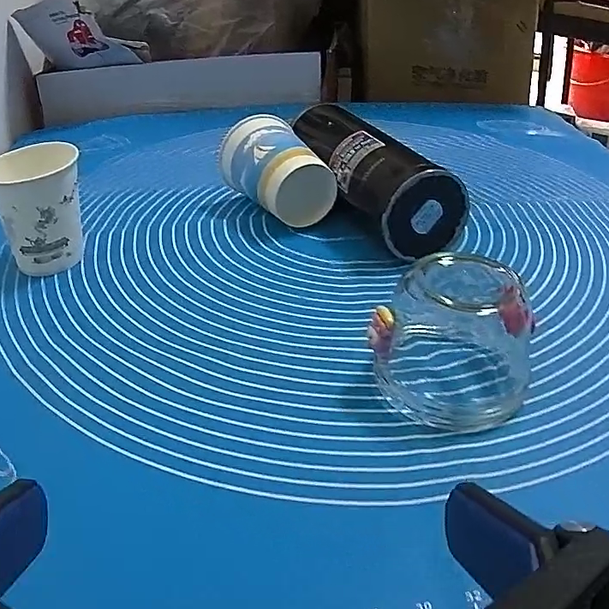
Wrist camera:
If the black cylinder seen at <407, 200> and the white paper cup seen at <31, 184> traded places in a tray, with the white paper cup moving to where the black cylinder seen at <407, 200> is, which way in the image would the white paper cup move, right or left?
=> right
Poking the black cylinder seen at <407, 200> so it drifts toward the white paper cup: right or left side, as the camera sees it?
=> right
